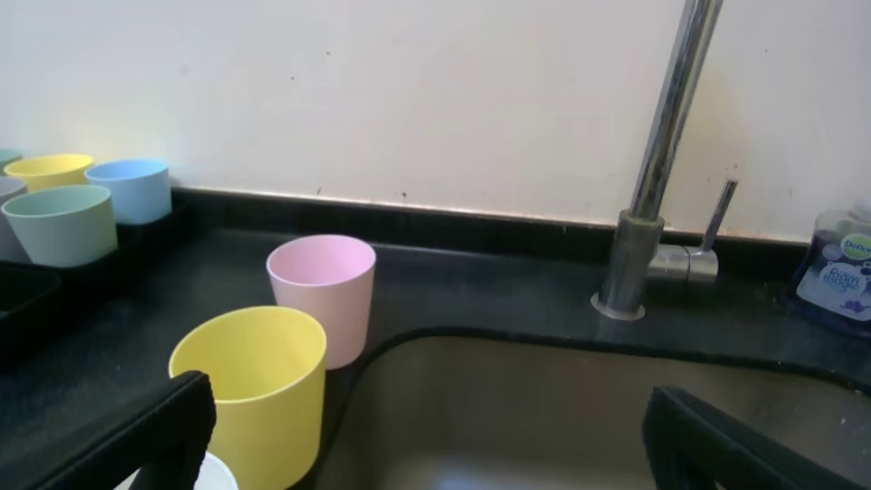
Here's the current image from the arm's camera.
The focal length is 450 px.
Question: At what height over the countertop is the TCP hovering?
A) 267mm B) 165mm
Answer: B

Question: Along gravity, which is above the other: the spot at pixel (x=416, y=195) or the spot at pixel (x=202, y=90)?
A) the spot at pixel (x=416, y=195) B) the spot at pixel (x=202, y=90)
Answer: B

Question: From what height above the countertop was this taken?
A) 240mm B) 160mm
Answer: A

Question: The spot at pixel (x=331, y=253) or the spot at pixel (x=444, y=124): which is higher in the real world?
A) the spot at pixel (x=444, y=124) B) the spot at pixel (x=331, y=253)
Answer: A

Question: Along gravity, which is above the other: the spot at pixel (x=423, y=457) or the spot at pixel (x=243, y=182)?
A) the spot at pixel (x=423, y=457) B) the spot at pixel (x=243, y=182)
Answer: B

